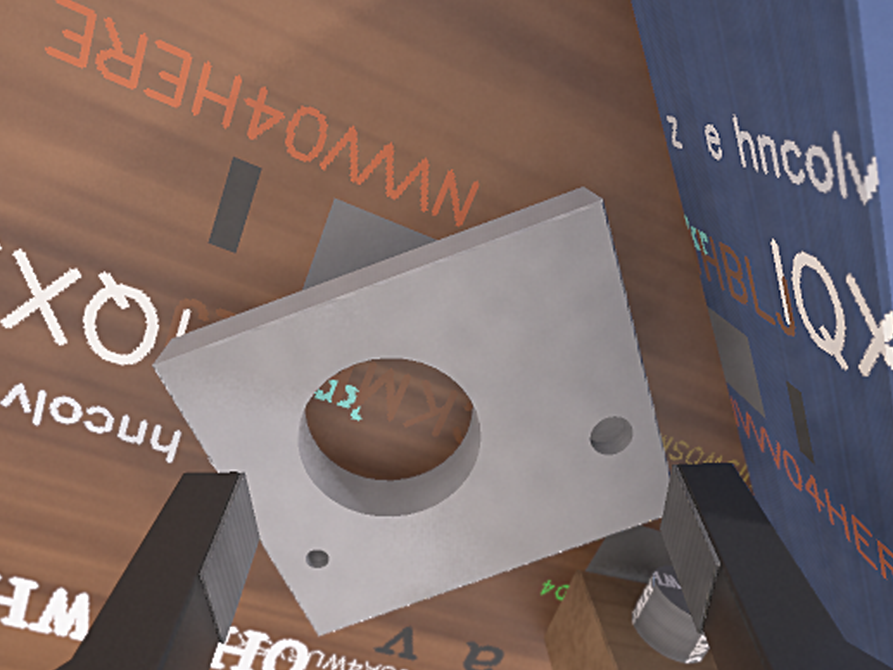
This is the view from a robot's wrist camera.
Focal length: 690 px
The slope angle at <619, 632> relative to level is 90 deg.
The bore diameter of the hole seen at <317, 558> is 5 millimeters.
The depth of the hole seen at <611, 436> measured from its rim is 5 millimeters.
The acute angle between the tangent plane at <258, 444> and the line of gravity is 90 deg.
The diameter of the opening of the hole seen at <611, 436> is 9 millimeters.
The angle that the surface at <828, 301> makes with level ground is 90 deg.
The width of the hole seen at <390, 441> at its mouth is 34 millimeters.
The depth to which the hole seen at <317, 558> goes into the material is 5 millimeters.
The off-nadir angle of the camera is 21 deg.
